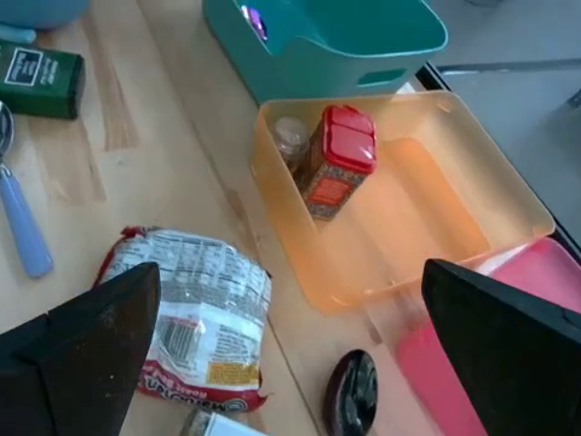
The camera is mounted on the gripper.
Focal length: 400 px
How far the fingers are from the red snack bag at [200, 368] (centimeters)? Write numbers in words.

sixteen centimetres

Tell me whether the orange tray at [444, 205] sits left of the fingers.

no

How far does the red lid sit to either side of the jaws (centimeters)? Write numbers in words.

right six centimetres

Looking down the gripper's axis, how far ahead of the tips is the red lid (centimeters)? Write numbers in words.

twenty-four centimetres

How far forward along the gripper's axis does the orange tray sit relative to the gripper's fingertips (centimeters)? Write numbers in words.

thirty-two centimetres

